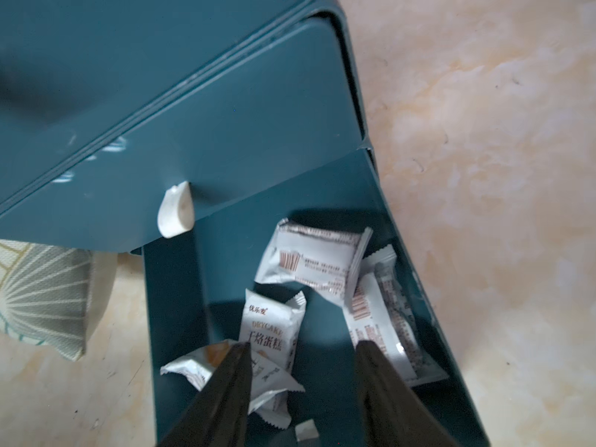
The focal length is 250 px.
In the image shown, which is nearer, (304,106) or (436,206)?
(304,106)

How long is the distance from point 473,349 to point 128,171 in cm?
21.6

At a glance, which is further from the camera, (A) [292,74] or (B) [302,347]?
(B) [302,347]

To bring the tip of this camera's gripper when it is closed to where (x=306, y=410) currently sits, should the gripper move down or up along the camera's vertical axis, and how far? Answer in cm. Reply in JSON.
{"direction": "down", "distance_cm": 8.1}

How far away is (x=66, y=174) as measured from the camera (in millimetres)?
104

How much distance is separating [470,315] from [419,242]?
0.05 metres

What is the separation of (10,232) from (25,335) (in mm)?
104

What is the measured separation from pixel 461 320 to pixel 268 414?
5.81 inches

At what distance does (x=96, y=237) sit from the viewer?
0.16m

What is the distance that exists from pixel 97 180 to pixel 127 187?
0.01 meters

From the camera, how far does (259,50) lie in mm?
76

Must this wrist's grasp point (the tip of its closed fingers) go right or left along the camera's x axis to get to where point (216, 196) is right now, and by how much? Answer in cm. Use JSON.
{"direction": "left", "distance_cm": 4.9}

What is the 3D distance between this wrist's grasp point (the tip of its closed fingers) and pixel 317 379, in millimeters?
114

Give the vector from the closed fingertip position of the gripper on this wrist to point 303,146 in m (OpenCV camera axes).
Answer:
(0.001, -0.085, 0.027)

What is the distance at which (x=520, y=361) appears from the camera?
0.489ft

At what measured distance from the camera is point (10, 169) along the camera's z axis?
0.308 feet

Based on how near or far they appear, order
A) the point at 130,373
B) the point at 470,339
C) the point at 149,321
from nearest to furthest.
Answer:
the point at 470,339
the point at 149,321
the point at 130,373

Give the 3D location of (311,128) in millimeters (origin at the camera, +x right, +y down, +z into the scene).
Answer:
(6, -40, 112)

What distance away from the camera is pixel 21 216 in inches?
4.79

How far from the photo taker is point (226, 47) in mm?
73

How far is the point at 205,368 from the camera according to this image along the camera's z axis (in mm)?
167

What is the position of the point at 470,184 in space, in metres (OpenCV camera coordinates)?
(0.124, -0.026, 0.179)

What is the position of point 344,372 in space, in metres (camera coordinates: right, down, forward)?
(0.034, 0.102, 0.185)

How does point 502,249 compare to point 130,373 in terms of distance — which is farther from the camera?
point 130,373

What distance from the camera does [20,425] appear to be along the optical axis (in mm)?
311

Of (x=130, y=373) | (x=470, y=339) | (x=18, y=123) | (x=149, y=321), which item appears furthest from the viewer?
(x=130, y=373)

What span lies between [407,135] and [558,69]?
10.4 cm
